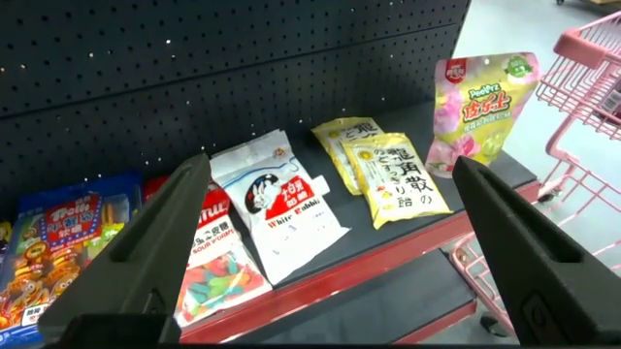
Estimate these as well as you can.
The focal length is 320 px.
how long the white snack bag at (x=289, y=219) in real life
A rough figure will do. 22cm.
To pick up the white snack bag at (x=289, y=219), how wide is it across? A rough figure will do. 12cm.
